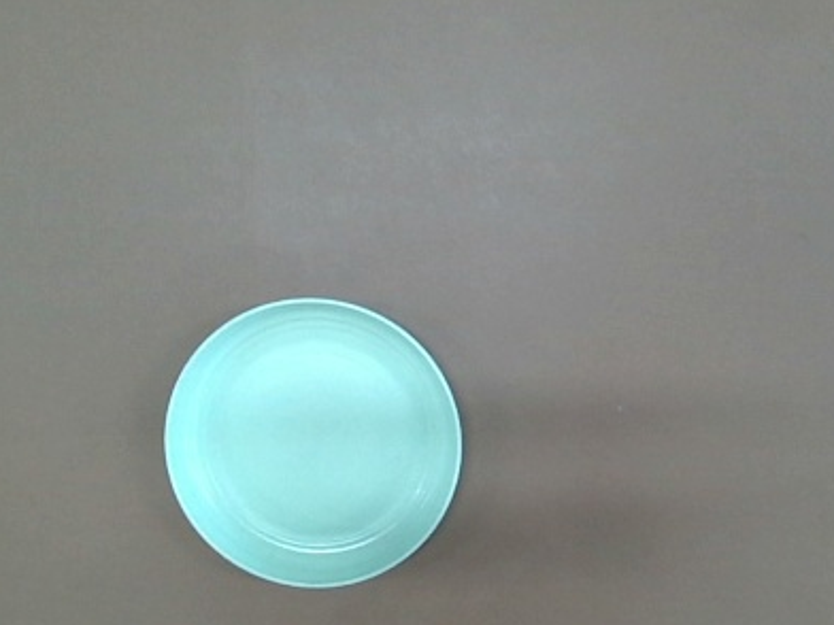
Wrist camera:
Q: Does the blue plate @ (311, 415) stretch wider than 13 inches?
A: No.
